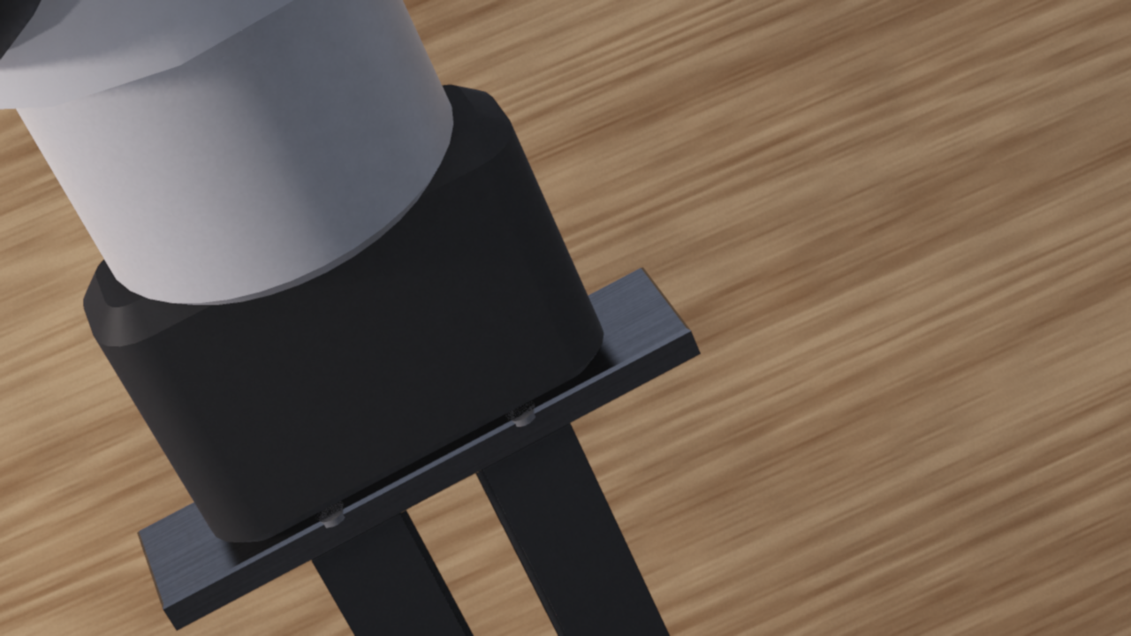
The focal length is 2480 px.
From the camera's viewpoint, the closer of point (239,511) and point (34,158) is point (239,511).
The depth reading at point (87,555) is 74 cm.
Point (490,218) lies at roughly 37 cm from the camera.
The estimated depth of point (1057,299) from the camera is 77 cm.
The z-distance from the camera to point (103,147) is 33 cm.
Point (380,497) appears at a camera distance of 39 cm.
